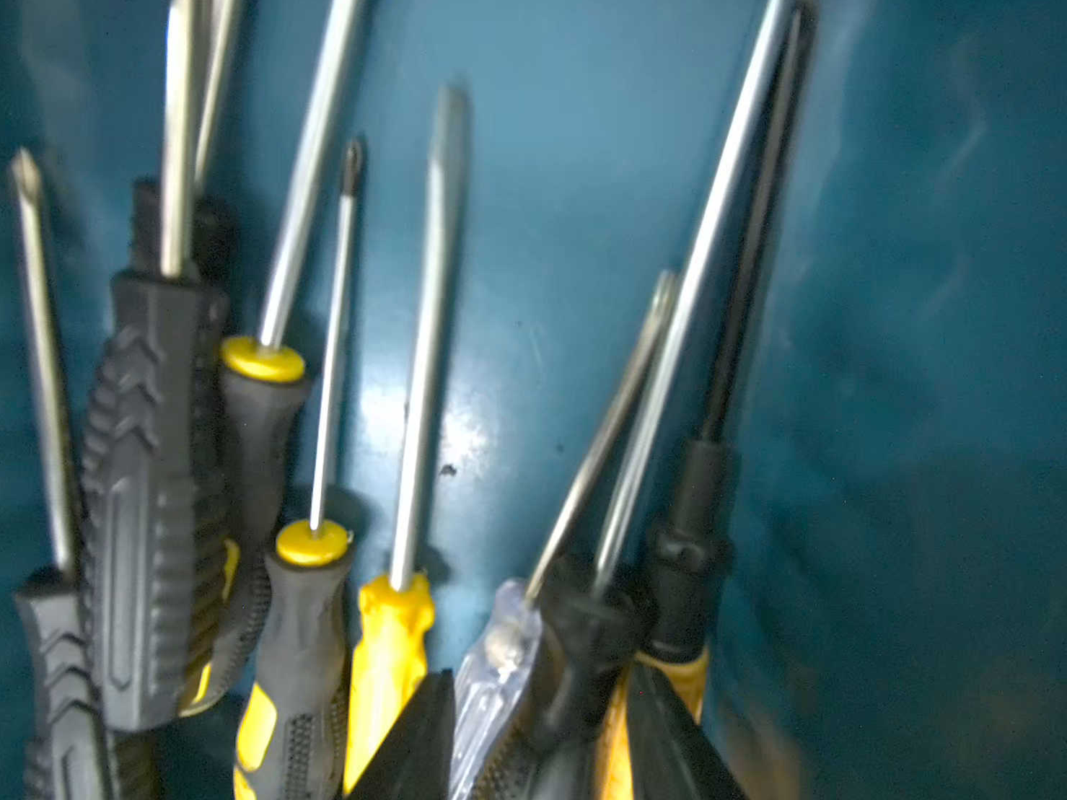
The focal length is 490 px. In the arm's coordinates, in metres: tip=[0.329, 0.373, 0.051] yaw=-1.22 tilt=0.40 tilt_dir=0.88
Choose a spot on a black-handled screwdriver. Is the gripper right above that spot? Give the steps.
Black-handled screwdriver: at (562, 718)
Going straight down, the gripper lands at: (543, 680)
Offset right in the image: about 0.005 m
Offset up in the image: about -0.007 m
Image right, in the arm's axes = (cos(yaw), sin(yaw)) = (cos(-1.22), sin(-1.22)) = (0.344, -0.939)
Image up, in the arm's axes = (-sin(yaw), cos(yaw)) = (0.939, 0.344)
Move = offset right * image right + offset up * image up = 0.005 * (0.344, -0.939) + (-0.007) * (0.939, 0.344) = (-0.005, -0.007) m
Target = tip + move = (0.329, 0.373) + (-0.005, -0.007) = (0.324, 0.366) m
Length of the move = sqrt((-0.005)^2 + (-0.007)^2) = 0.009 m
Lined up (within 0.02 m)? 0.009 < 0.02, so yes
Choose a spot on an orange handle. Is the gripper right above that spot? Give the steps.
Orange handle: at (611, 785)
Going straight down, the gripper lands at: (543, 680)
Offset right in the image: about 0.015 m
Offset up in the image: about -0.024 m
Image right, in the arm's axes = (cos(yaw), sin(yaw)) = (cos(-1.22), sin(-1.22)) = (0.344, -0.939)
Image up, in the arm's axes = (-sin(yaw), cos(yaw)) = (0.939, 0.344)
Move = offset right * image right + offset up * image up = 0.015 * (0.344, -0.939) + (-0.024) * (0.939, 0.344) = (-0.017, -0.022) m
Target = tip + move = (0.329, 0.373) + (-0.017, -0.022) = (0.312, 0.351) m
Length of the move = sqrt((-0.017)^2 + (-0.022)^2) = 0.028 m
Lined up (within 0.02 m)? 0.028 >= 0.02, so no
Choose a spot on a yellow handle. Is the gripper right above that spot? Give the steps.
Yellow handle: at (389, 656)
Going straight down, the gripper lands at: (543, 680)
Offset right in the image: about -0.037 m
Offset up in the image: about -0.003 m
Image right, in the arm's axes = (cos(yaw), sin(yaw)) = (cos(-1.22), sin(-1.22)) = (0.344, -0.939)
Image up, in the arm's axes = (-sin(yaw), cos(yaw)) = (0.939, 0.344)
Move = offset right * image right + offset up * image up = -0.037 * (0.344, -0.939) + (-0.003) * (0.939, 0.344) = (-0.016, 0.034) m
Target = tip + move = (0.329, 0.373) + (-0.016, 0.034) = (0.313, 0.407) m
Length of the move = sqrt((-0.016)^2 + 0.034^2) = 0.038 m
Lined up (within 0.02 m)? 0.038 >= 0.02, so no
